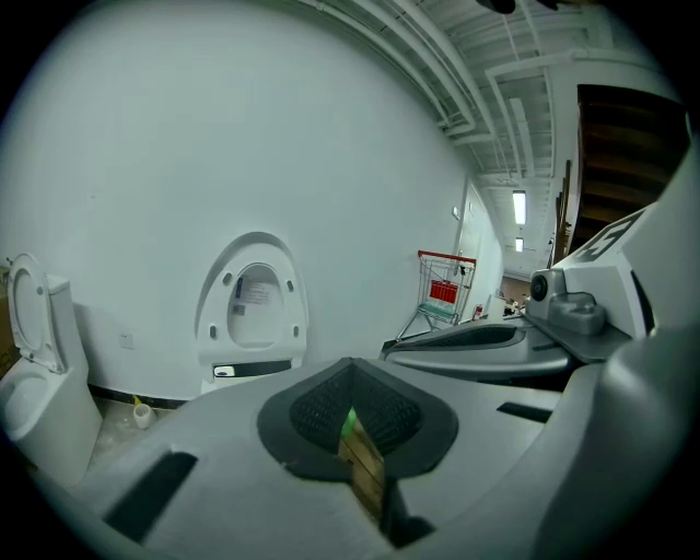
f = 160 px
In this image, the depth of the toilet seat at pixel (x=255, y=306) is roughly 0.61 metres.
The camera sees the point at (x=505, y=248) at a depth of 4.10 metres.
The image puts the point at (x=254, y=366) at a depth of 0.54 metres.
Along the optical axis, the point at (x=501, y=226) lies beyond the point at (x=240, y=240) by 2.87 metres.
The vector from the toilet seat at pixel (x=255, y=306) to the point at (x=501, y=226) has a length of 5.39 metres.
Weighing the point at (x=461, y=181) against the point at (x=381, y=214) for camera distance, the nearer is the point at (x=381, y=214).
